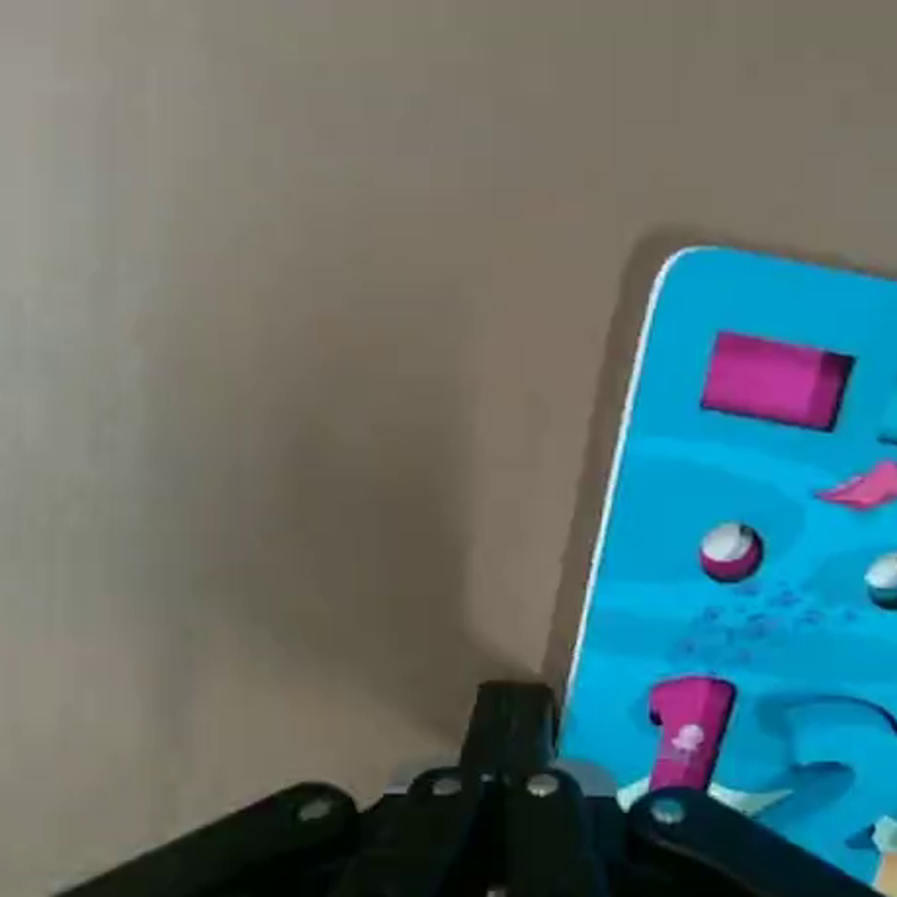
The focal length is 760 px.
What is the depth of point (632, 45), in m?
0.129
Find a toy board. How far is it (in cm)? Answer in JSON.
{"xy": [882, 614], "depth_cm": 14.8}
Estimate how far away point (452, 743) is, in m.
0.166
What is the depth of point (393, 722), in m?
0.165
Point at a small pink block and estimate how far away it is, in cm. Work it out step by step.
Pixel: (765, 380)
Endpoints: (709, 369), (840, 393)
Apparent size = √((840 - 709)² + (393 - 369)²) = 133 px
True size ≈ 2.4 cm
Depth = focal length × true size / apparent size = 760 × 2.4 / 133 = 13.7 cm
